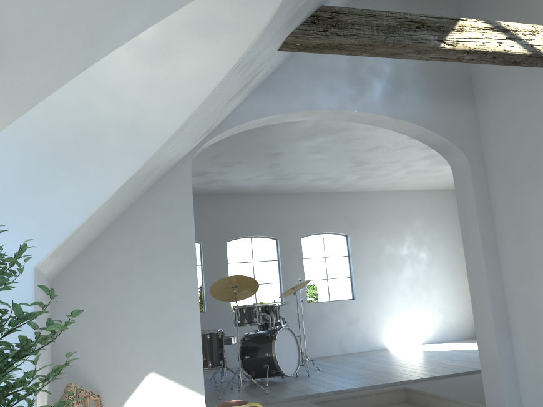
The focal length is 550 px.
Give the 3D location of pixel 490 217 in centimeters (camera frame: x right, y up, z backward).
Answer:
(200, -13, -505)

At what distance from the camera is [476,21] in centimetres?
378

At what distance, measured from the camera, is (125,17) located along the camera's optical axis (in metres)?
1.05

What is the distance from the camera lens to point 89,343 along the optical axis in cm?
382

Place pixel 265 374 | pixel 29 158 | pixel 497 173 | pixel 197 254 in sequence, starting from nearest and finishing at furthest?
pixel 29 158 < pixel 497 173 < pixel 265 374 < pixel 197 254

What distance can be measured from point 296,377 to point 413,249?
431 centimetres

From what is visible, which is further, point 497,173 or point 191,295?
point 497,173

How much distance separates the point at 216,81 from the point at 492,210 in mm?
3350

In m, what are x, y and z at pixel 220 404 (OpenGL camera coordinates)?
(-0.42, -1.66, -4.56)

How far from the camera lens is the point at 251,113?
14.8 ft

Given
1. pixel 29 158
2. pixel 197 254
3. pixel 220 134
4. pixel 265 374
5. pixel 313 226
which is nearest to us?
pixel 29 158

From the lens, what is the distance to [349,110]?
15.8 feet

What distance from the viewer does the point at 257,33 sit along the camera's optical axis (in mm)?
2458

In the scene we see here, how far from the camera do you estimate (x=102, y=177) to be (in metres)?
2.81

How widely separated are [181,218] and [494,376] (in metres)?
3.06

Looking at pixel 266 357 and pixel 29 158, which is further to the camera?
pixel 266 357

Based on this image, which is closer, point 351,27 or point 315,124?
point 351,27

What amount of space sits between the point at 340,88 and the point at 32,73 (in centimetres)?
410

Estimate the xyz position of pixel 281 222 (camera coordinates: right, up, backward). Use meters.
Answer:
(0.18, -0.34, -9.94)

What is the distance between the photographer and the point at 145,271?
4019 mm

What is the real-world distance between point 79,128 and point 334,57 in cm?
279

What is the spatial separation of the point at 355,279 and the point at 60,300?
7068 mm

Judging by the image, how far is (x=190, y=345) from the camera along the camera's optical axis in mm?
4019
